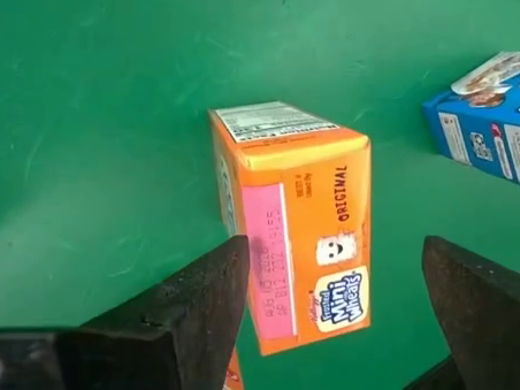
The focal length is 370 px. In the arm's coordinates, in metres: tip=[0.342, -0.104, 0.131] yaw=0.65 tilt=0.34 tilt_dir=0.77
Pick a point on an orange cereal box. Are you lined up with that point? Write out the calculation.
Orange cereal box: pixel (291, 222)
Spot straight below the gripper: (324, 237)
Gap right in the image ≈ -0.011 m
Gap up in the image ≈ 0.007 m
Image right, in the arm's axes = (cos(yaw), sin(yaw)) = (cos(0.65), sin(0.65)) = (0.796, 0.605)
Image up, in the arm's axes = (-sin(yaw), cos(yaw)) = (-0.605, 0.796)
Move = gap right * image right + gap up * image up = -0.011 * (0.796, 0.605) + 0.007 * (-0.605, 0.796) = (-0.013, -0.001) m
New position = tip + move = (0.342, -0.104) + (-0.013, -0.001) = (0.329, -0.105) m
Length of the move = sqrt((-0.013)^2 + (-0.001)^2) = 0.013 m
Lined up (within 0.02 m)? 0.013 < 0.02, so yes
